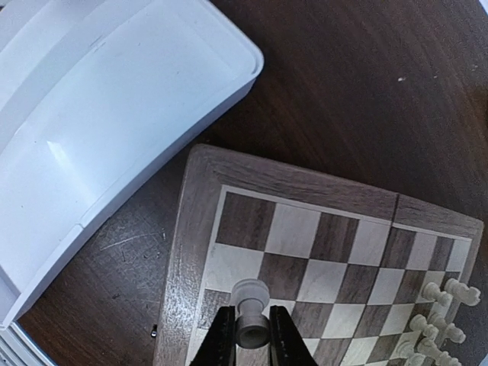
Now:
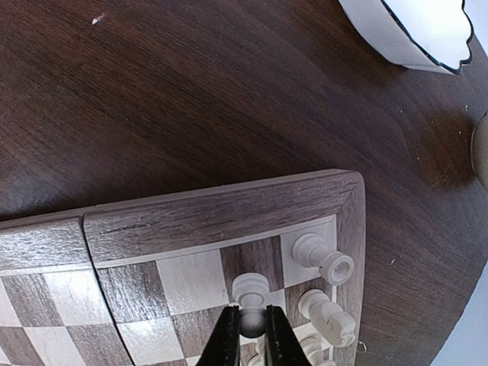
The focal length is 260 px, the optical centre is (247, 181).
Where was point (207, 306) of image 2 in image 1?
[420, 268]
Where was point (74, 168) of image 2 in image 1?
[374, 161]
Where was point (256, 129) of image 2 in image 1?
[448, 182]
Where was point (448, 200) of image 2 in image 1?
out of view
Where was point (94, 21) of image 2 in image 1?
[399, 79]
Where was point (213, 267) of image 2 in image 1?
[432, 245]
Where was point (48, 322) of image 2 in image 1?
[336, 258]
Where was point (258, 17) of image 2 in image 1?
[460, 121]
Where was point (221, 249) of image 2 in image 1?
[438, 237]
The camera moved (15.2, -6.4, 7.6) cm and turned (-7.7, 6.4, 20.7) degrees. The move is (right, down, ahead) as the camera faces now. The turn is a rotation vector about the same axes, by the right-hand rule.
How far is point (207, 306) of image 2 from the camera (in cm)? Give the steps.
Match in image 1: (420, 268)
Lens distortion: too large to triangulate
Depth by eye: about 11.4 cm
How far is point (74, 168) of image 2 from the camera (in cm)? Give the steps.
Match in image 1: (374, 161)
Lens distortion: too large to triangulate
Depth by eye: about 11.3 cm
